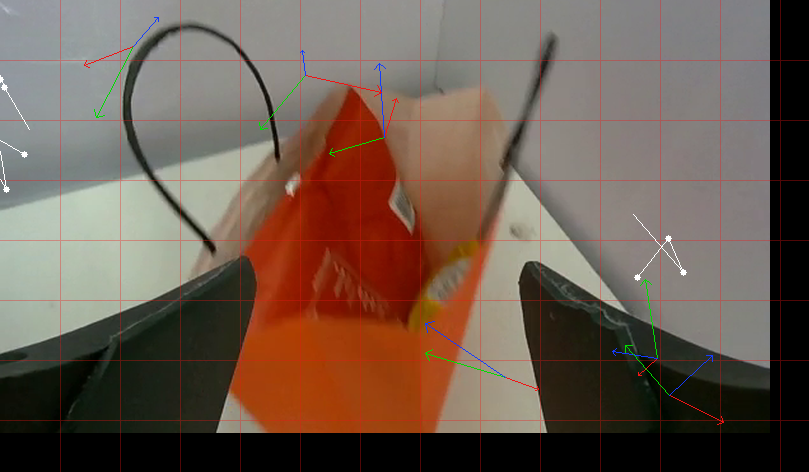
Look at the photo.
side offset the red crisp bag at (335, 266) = Left 1.5 in
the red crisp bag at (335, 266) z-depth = 11.6 in
